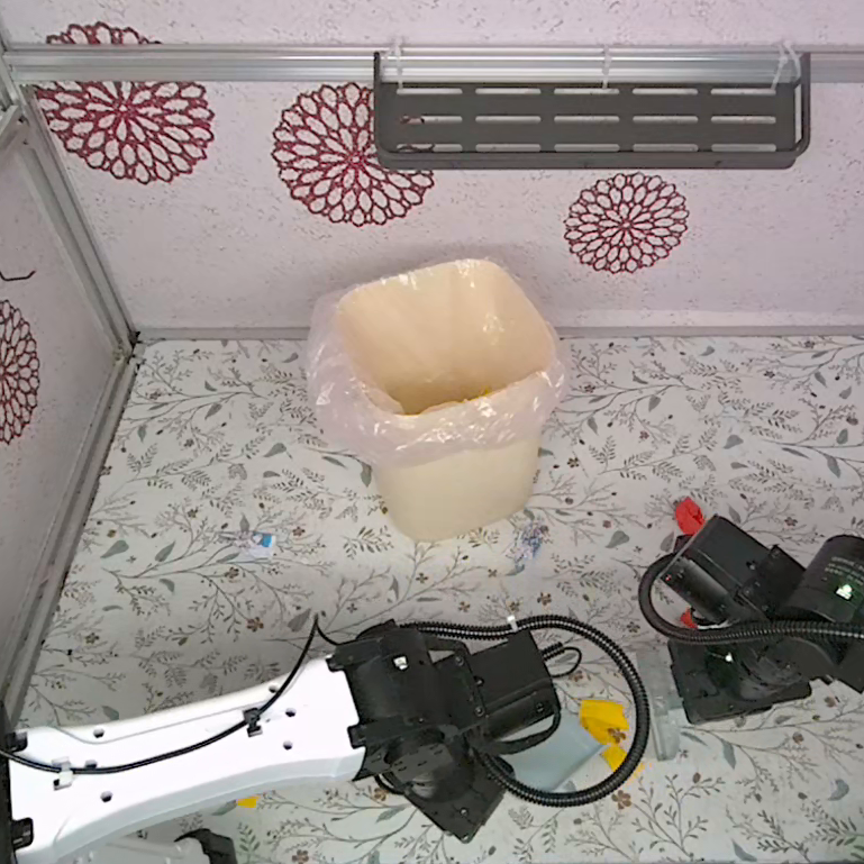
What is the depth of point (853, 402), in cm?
115.8
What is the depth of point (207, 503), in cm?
104.9
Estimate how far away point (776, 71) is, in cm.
93.5
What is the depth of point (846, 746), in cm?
86.5
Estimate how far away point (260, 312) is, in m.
1.248
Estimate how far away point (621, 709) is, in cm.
89.0
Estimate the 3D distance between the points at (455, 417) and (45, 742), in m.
0.448
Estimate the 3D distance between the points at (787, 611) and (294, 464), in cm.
72.1
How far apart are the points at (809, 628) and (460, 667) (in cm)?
22.8
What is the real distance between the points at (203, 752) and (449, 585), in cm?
54.0
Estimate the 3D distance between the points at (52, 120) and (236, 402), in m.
0.411
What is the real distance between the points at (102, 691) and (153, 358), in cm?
48.7
